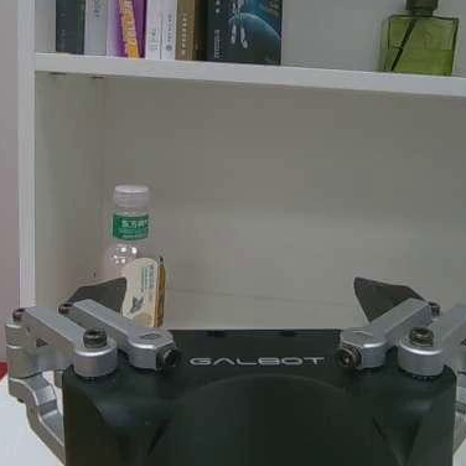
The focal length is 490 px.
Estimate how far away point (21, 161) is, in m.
0.500
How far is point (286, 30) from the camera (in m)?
0.674
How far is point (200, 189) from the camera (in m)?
0.726
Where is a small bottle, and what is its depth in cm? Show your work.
Location: (419, 50)
Edge pixels: (383, 30), (457, 38)
Apparent span = √((457 − 383)² + (38 − 30)²) = 74 px
Actual span ≈ 9.2 cm
Distance from the camera = focal length × actual span / apparent span = 490 × 9.2 / 74 = 60.9 cm
